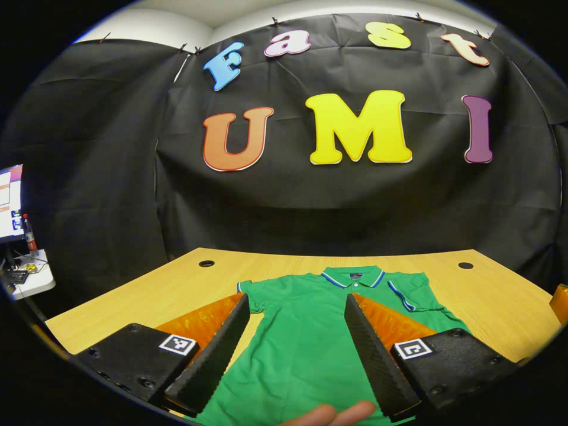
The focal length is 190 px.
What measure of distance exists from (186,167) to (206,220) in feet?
0.90

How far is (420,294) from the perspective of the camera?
0.957 feet

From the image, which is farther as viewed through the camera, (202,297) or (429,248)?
(429,248)

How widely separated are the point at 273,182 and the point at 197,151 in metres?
0.38

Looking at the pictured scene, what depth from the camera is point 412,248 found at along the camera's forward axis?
546mm

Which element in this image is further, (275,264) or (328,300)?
(275,264)

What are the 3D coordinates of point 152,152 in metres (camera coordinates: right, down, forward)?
(-0.667, -0.341, 0.747)

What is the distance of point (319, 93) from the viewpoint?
55.0 centimetres

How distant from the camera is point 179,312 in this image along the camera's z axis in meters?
0.31

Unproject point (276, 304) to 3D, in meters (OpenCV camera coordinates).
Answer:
(-0.018, 0.207, 0.340)

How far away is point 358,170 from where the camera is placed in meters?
0.56

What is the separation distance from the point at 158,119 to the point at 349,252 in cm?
116.0

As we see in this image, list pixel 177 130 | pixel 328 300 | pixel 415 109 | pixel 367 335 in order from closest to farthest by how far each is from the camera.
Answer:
pixel 367 335 < pixel 328 300 < pixel 415 109 < pixel 177 130

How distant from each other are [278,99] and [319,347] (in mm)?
827

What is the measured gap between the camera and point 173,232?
821 millimetres

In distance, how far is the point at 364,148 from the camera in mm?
538

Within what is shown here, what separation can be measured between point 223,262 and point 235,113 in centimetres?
64.5

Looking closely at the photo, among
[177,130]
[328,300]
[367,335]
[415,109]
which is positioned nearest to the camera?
[367,335]

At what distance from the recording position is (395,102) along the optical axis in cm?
45.8

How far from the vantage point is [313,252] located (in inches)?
25.73

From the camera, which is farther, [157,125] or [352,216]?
[157,125]

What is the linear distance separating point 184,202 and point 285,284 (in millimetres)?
637

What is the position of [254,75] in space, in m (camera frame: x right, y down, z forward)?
(-0.148, -0.681, 0.617)
